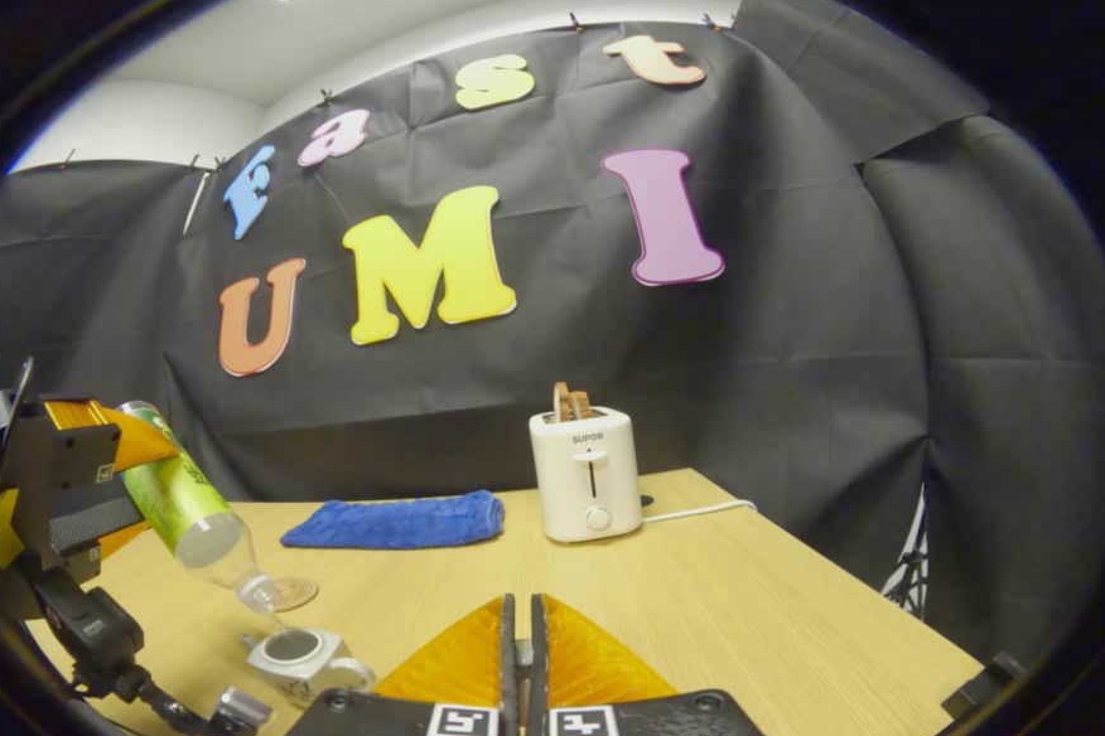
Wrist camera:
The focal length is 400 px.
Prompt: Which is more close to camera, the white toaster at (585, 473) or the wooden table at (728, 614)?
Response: the wooden table

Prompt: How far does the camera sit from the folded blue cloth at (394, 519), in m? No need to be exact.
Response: approximately 0.58 metres

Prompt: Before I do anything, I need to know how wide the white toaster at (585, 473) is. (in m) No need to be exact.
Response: approximately 0.12 metres

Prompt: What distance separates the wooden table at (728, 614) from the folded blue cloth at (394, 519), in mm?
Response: approximately 488 millimetres

